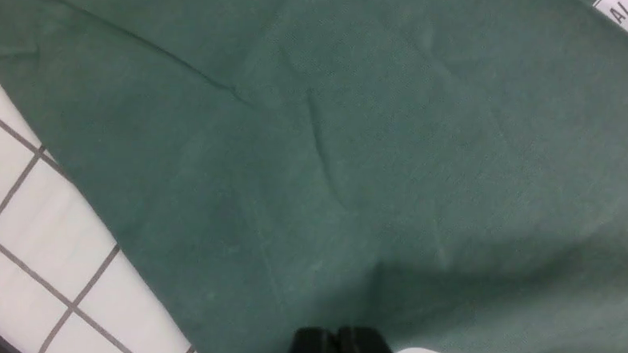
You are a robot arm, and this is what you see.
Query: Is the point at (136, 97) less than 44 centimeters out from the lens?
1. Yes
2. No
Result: 1
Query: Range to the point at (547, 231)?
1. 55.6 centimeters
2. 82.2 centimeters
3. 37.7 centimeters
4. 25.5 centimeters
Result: 4
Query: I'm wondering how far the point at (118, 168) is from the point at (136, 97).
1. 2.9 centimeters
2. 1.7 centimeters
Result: 1
